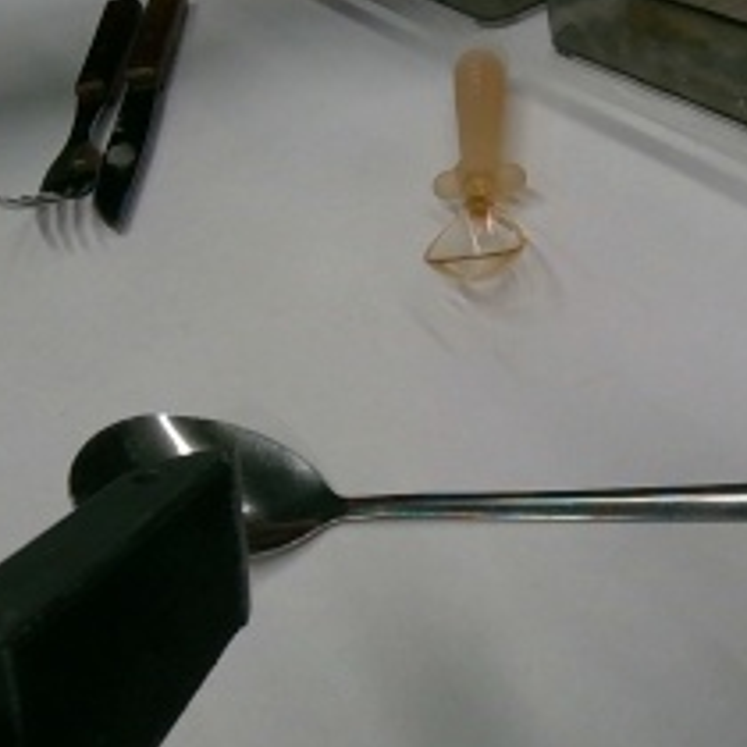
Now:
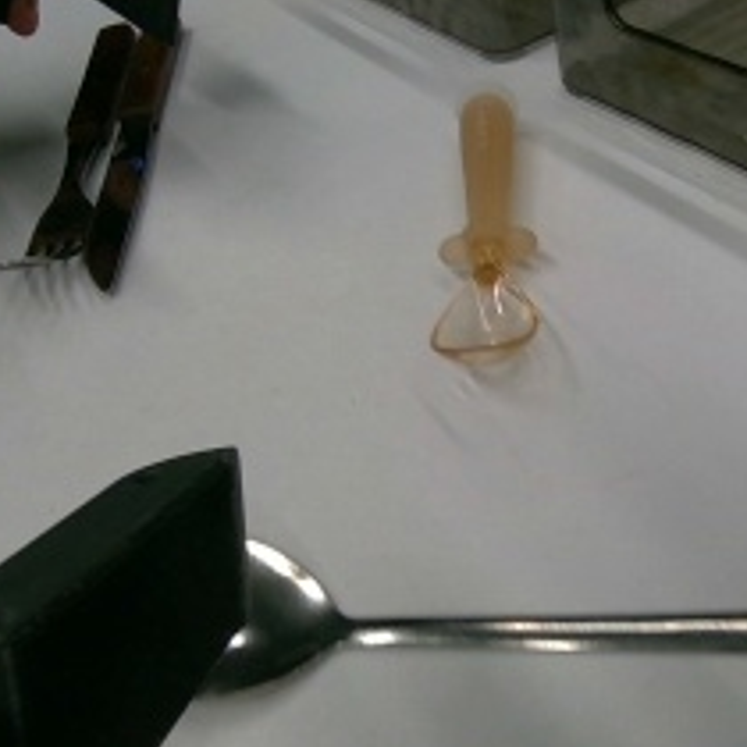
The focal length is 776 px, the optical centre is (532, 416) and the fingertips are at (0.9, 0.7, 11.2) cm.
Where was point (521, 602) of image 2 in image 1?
[504, 481]
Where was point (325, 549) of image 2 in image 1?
[320, 441]
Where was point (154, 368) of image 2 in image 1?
[161, 292]
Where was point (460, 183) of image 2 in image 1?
[453, 127]
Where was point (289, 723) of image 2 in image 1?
[287, 587]
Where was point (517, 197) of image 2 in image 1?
[507, 140]
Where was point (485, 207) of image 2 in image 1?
[477, 145]
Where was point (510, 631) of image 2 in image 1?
[495, 505]
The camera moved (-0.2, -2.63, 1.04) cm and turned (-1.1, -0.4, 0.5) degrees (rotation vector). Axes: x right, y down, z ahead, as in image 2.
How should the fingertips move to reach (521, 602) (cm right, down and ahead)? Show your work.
In image 1: (504, 481)
Lens distortion: small
Corrected for the turn = (504, 481) rotated by (1.1, 0.4, -0.5) degrees = (510, 466)
Shift in y = 466 − 602 = -136 px
Pixels from centre = 466 − 416 = 50 px
Depth = (focal length × move down − pixels from centre × move ahead) ÷ shift = (776 × (-2.63) − 50 × 1.04) ÷ (-136) = (-2040.88 − 52) ÷ (-136) = -2092.88 ÷ (-136) = 15.4 cm
Right of the camera = (x − centre x) × depth ÷ focal length = (521 − 532) × 15.4 ÷ 776 = -0.2 cm
Down from the camera = (y − centre y) × depth ÷ focal length = (602 − 416) × 15.4 ÷ 776 = 3.7 cm
Offset = (right, down, depth) − fingertips = (-0.2, 3.7, 15.4) − (0.9, 0.7, 11.2) = (-1.1, 3.0, 4.2) cm
Between the fingers? no
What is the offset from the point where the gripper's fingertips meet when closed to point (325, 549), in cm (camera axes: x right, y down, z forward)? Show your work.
In image 1: (320, 441)
Lens distortion: small
Corrected for the turn = (320, 441) rotated by (1.1, 0.4, -0.5) degrees = (326, 428)
Shift in y = 428 − 549 = -121 px
Pixels from centre = 428 − 416 = 12 px
Depth = (focal length × move down − pixels from centre × move ahead) ÷ shift = (776 × (-2.63) − 12 × 1.04) ÷ (-121) = (-2040.88 − 12.48) ÷ (-121) = -2053.36 ÷ (-121) = 17.0 cm
Right of the camera = (x − centre x) × depth ÷ focal length = (325 − 532) × 17.0 ÷ 776 = -4.5 cm
Down from the camera = (y − centre y) × depth ÷ focal length = (549 − 416) × 17.0 ÷ 776 = 2.9 cm
Offset = (right, down, depth) − fingertips = (-4.5, 2.9, 17.0) − (0.9, 0.7, 11.2) = (-5.4, 2.2, 5.8) cm
Between the fingers? no
